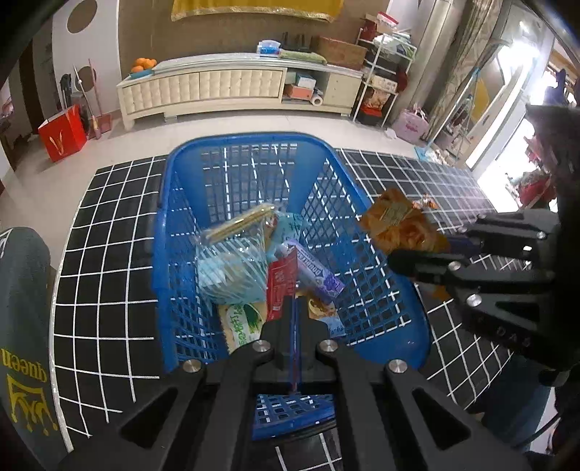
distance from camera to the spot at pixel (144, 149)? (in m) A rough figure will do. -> 1.01 metres
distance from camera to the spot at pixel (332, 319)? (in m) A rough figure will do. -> 0.22 metres
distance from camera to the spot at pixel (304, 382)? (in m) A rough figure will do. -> 0.06 metres
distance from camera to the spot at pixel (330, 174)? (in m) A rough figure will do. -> 0.23 metres
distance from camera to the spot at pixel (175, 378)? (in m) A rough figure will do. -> 0.06 metres
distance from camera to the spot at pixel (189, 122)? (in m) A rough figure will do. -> 1.20 metres
